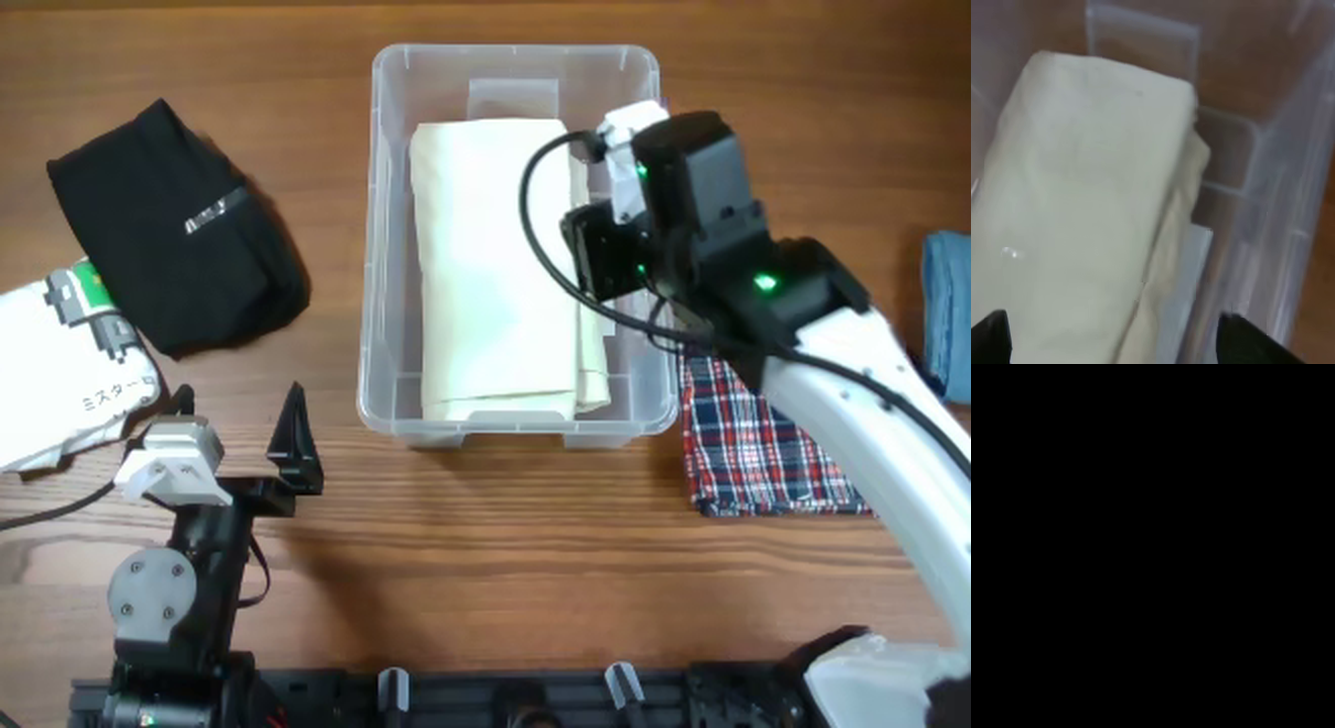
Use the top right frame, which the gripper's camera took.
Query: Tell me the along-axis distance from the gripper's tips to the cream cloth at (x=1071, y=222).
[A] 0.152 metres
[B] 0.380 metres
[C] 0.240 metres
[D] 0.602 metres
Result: A
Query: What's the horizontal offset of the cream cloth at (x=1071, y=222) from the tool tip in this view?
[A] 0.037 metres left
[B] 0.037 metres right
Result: A
